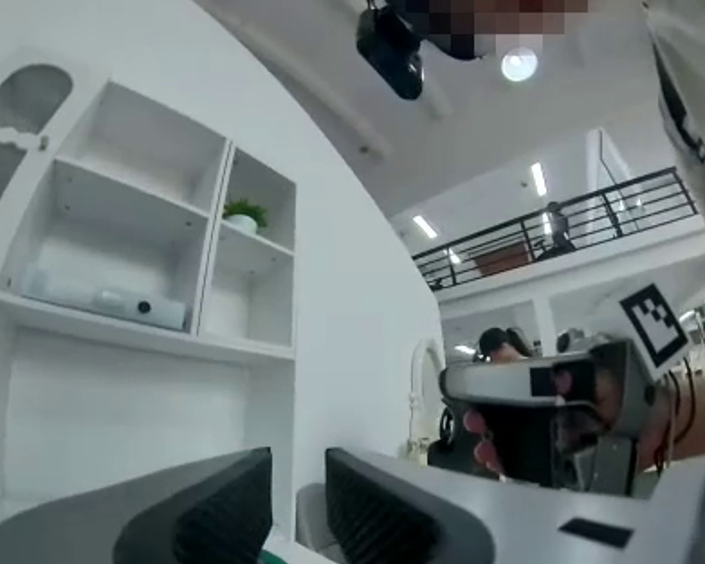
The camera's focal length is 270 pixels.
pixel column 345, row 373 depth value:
51.0in.
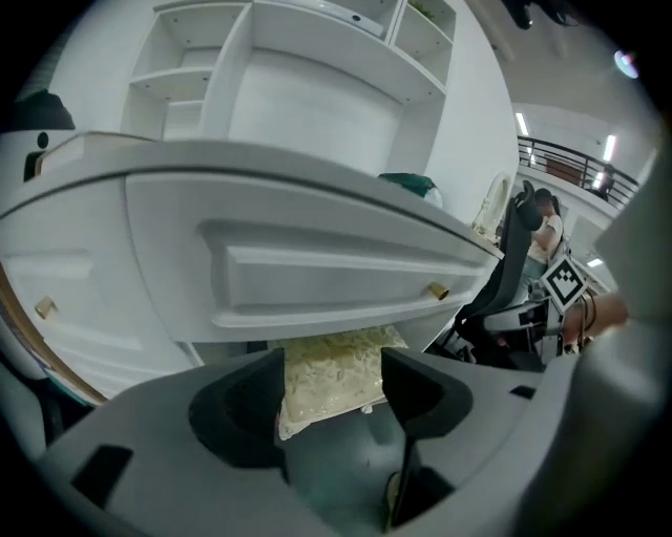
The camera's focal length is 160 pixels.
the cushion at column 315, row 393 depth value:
9.6in.
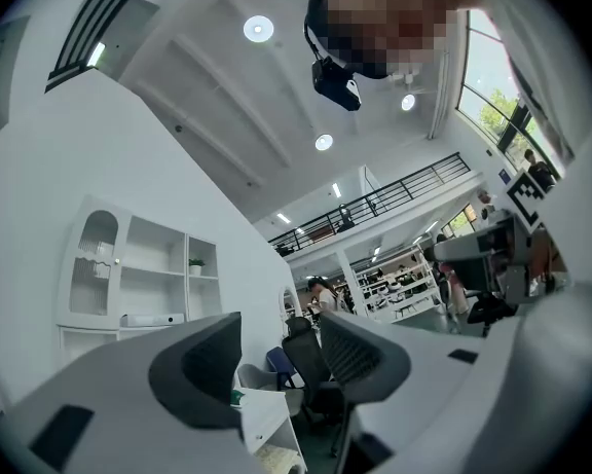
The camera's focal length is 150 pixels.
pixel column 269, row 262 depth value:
102.6in.
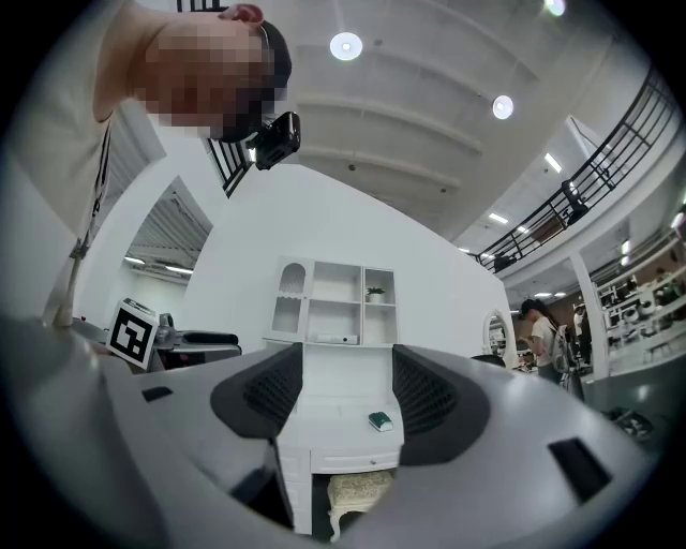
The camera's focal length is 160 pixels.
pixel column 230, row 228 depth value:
68.2in.
